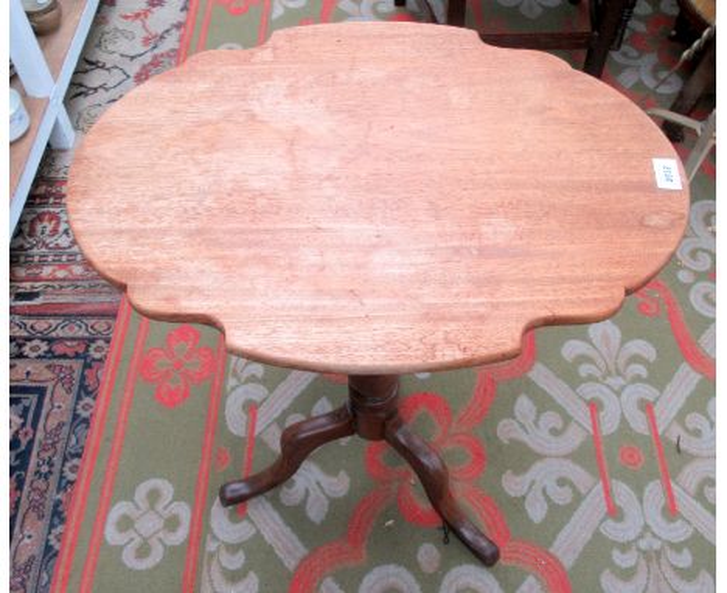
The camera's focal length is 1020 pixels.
Judging by eye, the table foot at column 438, row 489 is 4.7 feet from the camera.
